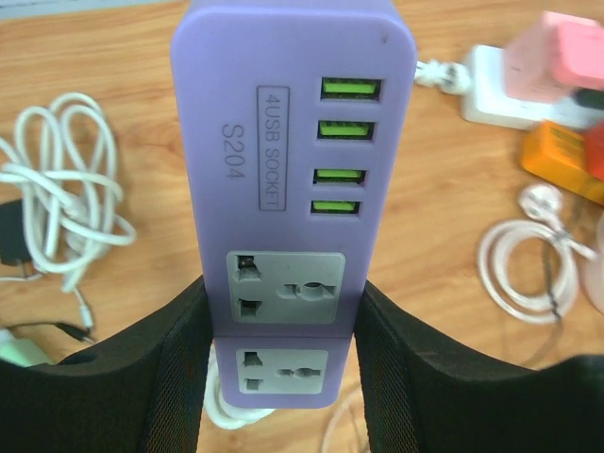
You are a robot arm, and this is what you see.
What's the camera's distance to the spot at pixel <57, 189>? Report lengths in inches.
The depth is 11.5 inches.

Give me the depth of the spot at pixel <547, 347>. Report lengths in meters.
The spot at pixel <547, 347> sits about 0.428 meters away.

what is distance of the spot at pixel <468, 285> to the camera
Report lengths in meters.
Its depth is about 0.421 meters.

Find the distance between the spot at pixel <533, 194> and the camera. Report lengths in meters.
Roughly 0.428 meters from the viewpoint.

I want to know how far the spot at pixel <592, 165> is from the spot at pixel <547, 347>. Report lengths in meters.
0.191 meters

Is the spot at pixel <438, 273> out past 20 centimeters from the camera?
yes

